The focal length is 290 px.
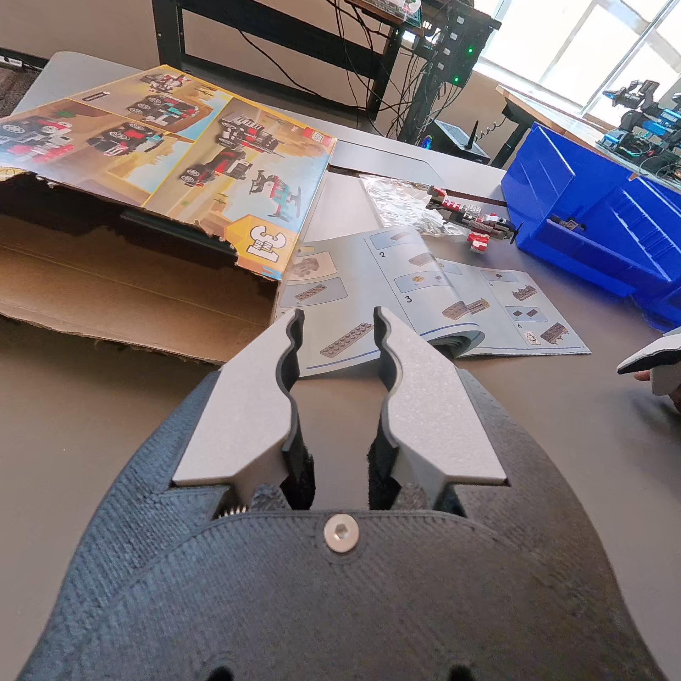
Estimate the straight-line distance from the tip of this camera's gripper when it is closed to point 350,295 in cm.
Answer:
8.3

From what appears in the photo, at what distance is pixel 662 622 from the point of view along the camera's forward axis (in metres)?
0.17

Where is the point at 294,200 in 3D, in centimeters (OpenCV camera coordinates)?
(-3.6, -11.0, 22.5)

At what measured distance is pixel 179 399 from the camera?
159 millimetres

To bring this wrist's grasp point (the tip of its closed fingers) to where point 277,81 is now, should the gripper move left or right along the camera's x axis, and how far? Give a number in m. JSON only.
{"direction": "left", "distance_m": 0.391}

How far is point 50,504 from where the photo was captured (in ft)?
0.39

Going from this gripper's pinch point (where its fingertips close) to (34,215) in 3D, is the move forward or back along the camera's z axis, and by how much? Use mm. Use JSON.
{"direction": "forward", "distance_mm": 42}

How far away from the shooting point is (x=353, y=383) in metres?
0.20

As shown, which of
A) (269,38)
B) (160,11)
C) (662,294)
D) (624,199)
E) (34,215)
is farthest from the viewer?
(269,38)

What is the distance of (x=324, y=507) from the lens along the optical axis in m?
0.15

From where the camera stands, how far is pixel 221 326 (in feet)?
0.62

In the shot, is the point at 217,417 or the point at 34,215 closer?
the point at 217,417

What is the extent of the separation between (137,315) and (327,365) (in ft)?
0.40

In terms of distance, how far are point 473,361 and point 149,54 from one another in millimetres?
2586

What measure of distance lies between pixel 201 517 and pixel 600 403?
0.35 metres

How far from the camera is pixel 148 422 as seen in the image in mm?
148

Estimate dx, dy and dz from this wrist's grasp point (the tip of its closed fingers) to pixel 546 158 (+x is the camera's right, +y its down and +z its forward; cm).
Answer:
(30.9, -25.8, 27.7)

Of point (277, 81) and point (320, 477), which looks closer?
point (320, 477)

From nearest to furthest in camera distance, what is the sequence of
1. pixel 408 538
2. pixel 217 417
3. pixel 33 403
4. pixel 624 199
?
pixel 408 538 < pixel 217 417 < pixel 33 403 < pixel 624 199

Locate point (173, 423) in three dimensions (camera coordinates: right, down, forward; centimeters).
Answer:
(-4.4, 2.2, 7.5)

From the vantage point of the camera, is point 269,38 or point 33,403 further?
point 269,38

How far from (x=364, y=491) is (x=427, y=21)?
172.9 centimetres

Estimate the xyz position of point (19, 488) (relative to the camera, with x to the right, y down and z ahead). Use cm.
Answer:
(-13.4, 6.2, 11.9)

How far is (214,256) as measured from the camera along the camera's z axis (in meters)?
0.23

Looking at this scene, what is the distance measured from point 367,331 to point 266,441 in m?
0.15

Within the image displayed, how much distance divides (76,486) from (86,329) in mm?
74

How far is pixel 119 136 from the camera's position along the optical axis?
0.20 metres
